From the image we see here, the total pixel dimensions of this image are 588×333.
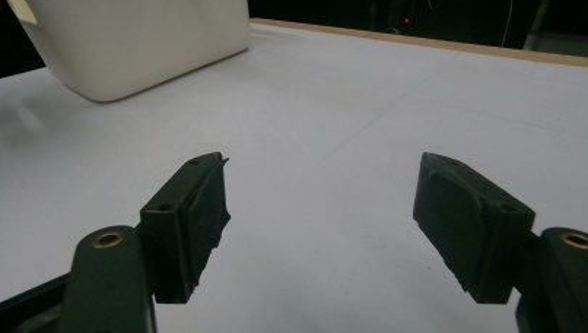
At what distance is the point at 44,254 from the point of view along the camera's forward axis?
0.601 feet

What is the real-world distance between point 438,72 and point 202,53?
0.285 m

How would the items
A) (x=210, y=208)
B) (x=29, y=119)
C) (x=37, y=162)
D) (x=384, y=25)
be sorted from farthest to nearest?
1. (x=384, y=25)
2. (x=29, y=119)
3. (x=37, y=162)
4. (x=210, y=208)

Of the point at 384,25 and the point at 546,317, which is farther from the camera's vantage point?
the point at 384,25

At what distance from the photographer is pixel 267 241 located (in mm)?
177

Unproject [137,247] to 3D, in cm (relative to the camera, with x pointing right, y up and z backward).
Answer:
(-3.2, -1.6, -6.4)

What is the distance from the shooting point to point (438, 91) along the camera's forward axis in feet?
1.008

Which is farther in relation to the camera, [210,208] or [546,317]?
[210,208]

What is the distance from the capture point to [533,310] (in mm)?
65

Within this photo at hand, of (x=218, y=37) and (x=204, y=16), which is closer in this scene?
(x=204, y=16)

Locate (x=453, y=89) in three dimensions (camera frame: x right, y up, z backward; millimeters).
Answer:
(156, 75, -308)

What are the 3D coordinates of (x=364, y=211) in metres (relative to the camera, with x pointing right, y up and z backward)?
(0.042, -0.026, -0.188)

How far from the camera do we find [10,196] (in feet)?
0.755

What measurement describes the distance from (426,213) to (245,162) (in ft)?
0.538

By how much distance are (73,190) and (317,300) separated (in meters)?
0.195

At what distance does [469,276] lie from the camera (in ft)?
0.255

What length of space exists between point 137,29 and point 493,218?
1.215 ft

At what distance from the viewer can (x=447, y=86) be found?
31.3 centimetres

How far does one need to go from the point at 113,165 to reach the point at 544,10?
5.199 ft

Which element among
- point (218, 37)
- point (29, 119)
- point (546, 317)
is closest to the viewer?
point (546, 317)

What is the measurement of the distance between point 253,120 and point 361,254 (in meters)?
0.172

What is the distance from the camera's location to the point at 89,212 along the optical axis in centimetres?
21.0

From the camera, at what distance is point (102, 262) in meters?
0.060
